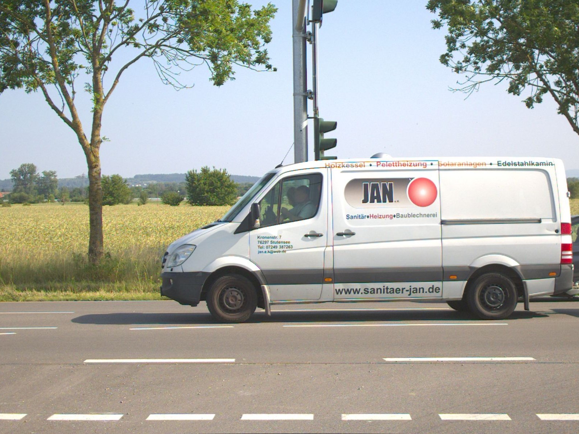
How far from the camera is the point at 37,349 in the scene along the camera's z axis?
1384 centimetres

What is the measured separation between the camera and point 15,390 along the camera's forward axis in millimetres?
10396

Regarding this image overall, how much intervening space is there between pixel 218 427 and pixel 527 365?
457cm

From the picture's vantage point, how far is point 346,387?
10663 millimetres

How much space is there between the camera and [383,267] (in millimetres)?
17175

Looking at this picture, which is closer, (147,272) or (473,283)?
(473,283)

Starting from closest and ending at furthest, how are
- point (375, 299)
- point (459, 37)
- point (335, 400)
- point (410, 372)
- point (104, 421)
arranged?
1. point (104, 421)
2. point (335, 400)
3. point (410, 372)
4. point (375, 299)
5. point (459, 37)

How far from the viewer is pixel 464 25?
33233 millimetres

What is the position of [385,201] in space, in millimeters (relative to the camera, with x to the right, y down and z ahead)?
(1332, -212, 17244)

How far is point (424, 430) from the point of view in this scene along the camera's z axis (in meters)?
8.37

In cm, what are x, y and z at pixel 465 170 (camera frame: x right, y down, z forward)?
(246, -65, 1736)

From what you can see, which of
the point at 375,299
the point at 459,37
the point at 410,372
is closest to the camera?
the point at 410,372

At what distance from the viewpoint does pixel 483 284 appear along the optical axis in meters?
17.3

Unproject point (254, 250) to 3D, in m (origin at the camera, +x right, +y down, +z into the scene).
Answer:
(-0.49, 0.47, 17.11)

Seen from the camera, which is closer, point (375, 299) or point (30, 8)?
point (375, 299)

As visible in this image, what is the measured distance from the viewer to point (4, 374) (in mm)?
11386

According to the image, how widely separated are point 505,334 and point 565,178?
311 cm

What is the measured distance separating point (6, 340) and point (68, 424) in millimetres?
6296

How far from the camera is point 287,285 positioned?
56.1ft

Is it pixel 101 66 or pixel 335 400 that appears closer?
pixel 335 400

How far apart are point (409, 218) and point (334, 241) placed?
110 cm

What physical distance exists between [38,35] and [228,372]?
24760 millimetres

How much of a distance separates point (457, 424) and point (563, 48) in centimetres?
3030
